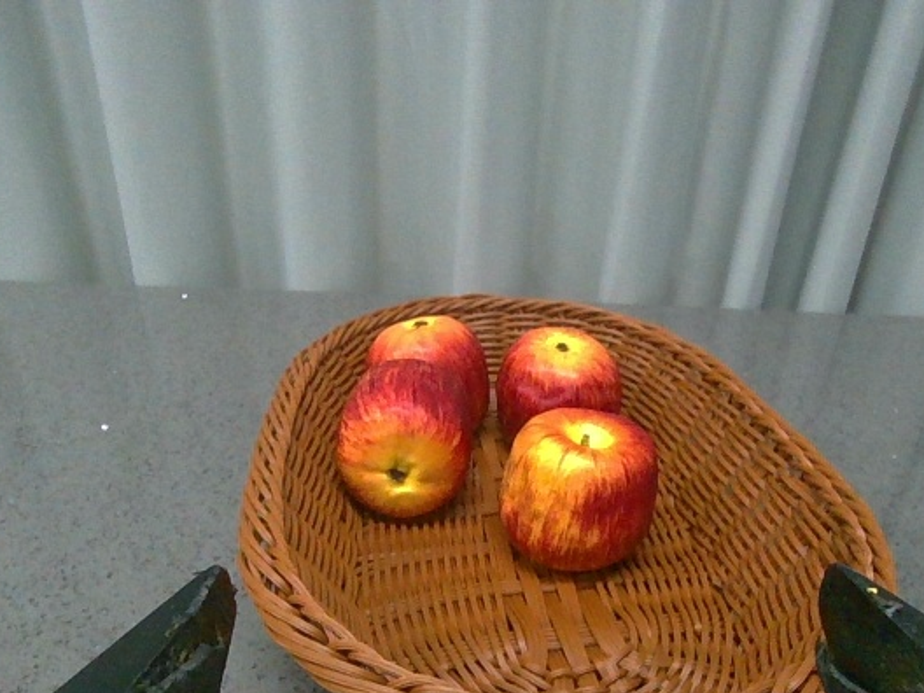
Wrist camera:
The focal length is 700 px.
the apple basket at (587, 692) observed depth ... 25.6 centimeters
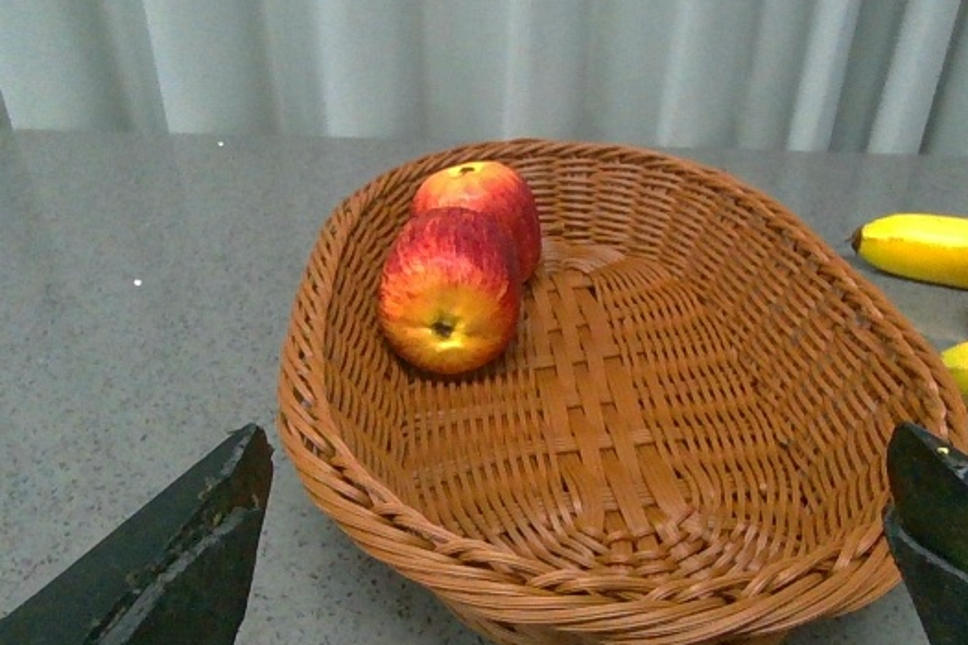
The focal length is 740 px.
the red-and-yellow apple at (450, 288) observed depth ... 31.3 centimeters
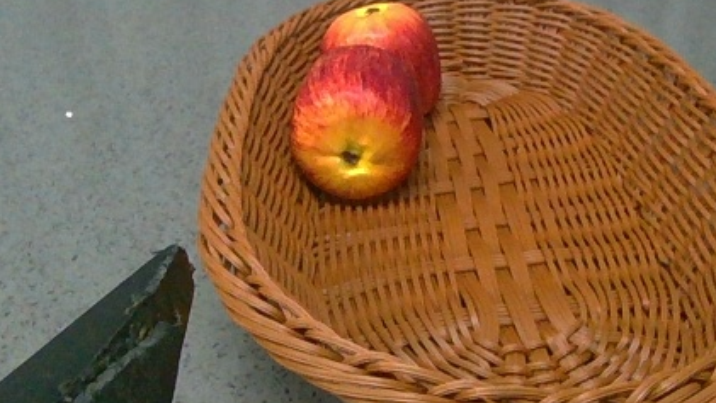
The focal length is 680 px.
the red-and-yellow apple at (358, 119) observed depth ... 31.3 centimeters
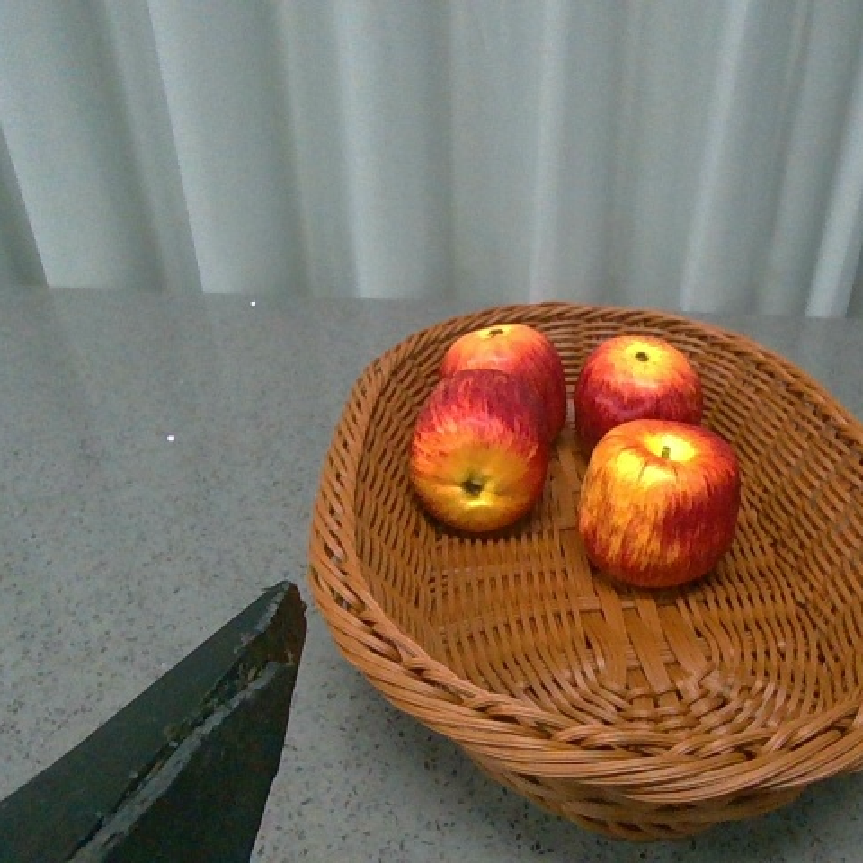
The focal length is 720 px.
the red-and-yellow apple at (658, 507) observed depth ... 27.8 centimeters
